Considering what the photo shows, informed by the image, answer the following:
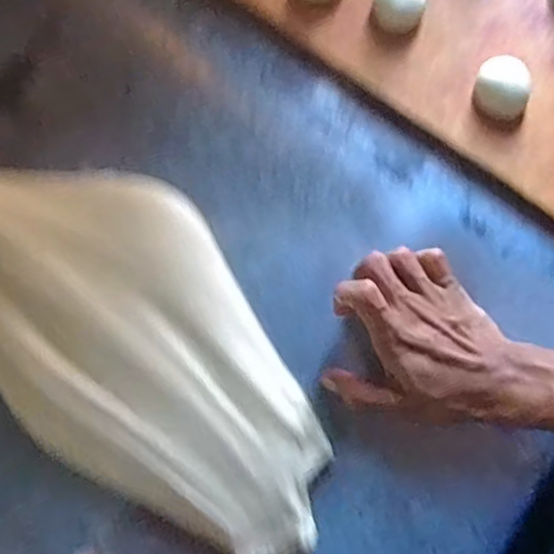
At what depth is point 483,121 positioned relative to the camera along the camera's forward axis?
49.0 centimetres

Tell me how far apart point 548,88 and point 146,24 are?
13.67 inches

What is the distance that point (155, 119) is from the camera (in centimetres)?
53.5

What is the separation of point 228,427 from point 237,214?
0.15 metres

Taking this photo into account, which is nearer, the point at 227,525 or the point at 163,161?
the point at 227,525

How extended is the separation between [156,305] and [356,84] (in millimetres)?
232

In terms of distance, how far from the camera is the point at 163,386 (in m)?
0.48

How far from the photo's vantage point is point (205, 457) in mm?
475

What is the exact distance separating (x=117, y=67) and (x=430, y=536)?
0.44m

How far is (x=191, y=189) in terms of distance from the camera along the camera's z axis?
1.704ft

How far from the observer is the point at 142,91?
0.54 meters

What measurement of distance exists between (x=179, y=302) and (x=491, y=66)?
30.5 centimetres

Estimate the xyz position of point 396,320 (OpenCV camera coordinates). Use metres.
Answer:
(0.083, 0.028, 0.449)

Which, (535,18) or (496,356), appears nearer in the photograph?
(496,356)

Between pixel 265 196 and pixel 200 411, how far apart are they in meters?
0.16

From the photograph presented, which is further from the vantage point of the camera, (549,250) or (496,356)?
(549,250)

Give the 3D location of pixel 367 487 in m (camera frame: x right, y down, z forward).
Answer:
(0.067, 0.145, 0.488)

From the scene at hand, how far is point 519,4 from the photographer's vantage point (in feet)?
1.66

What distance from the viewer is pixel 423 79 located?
1.651ft

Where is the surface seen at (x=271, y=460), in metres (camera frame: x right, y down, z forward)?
(-0.001, 0.120, 0.474)

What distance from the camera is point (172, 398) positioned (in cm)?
48.1
